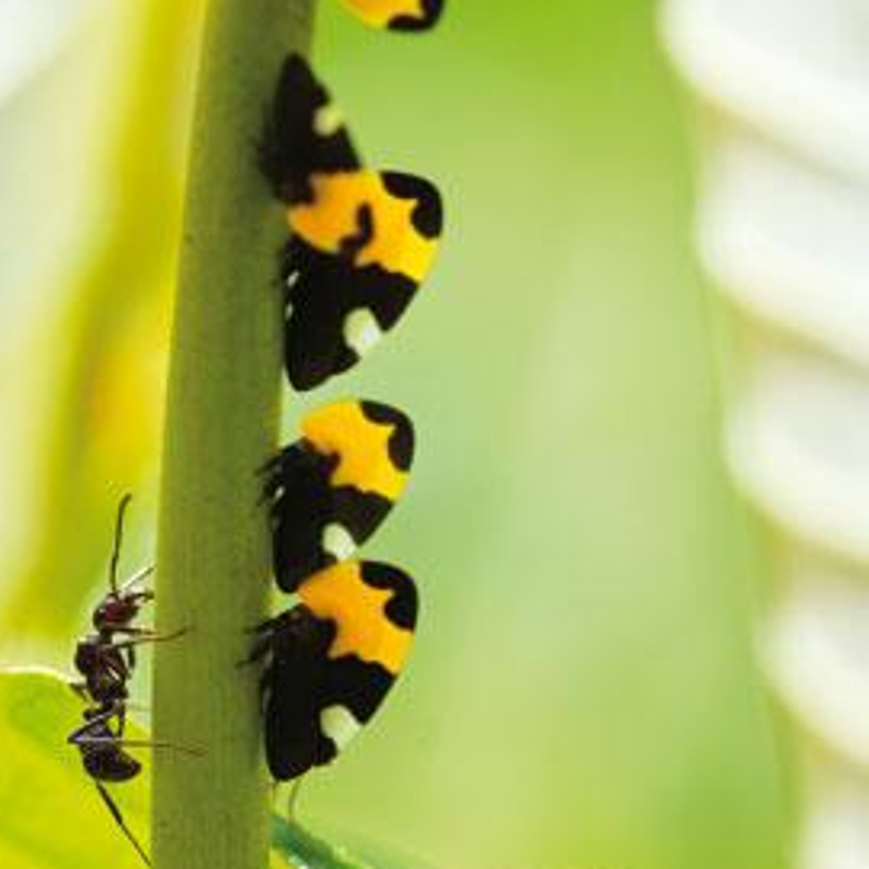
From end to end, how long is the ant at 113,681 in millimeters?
15mm
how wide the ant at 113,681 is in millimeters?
5mm
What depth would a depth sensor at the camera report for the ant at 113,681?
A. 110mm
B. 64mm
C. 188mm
C
